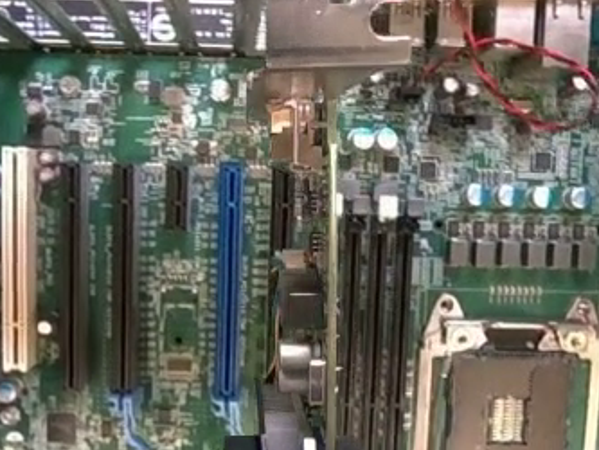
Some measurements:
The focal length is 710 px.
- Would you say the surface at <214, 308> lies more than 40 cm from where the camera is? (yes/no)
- No
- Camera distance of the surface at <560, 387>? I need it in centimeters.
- 29.4 cm
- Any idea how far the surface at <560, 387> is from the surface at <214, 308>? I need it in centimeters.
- 14.5 cm
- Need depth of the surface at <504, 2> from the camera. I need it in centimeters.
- 25.9 cm
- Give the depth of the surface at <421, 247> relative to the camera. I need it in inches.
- 11.3 in
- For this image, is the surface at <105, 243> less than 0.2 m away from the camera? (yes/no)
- No
